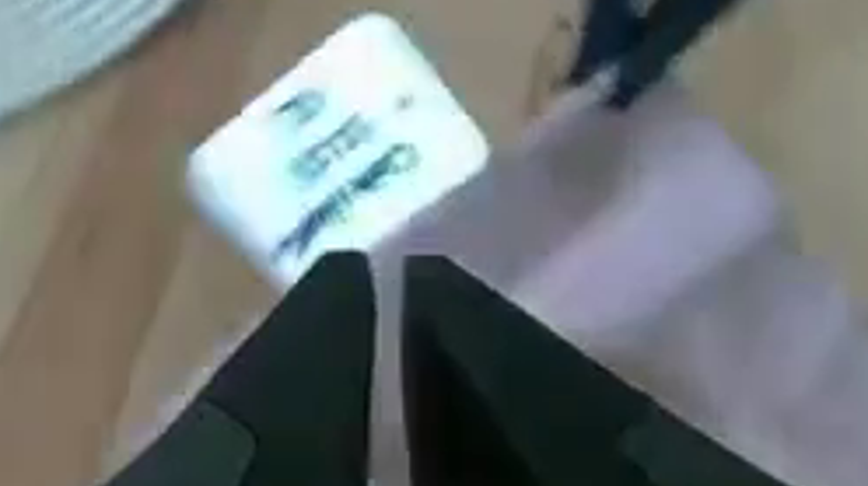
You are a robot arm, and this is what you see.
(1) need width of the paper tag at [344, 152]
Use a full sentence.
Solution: From the image, the width of the paper tag at [344, 152] is estimated at 34 millimetres.
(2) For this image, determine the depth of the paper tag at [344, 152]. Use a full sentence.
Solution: The image puts the paper tag at [344, 152] at a depth of 210 millimetres.
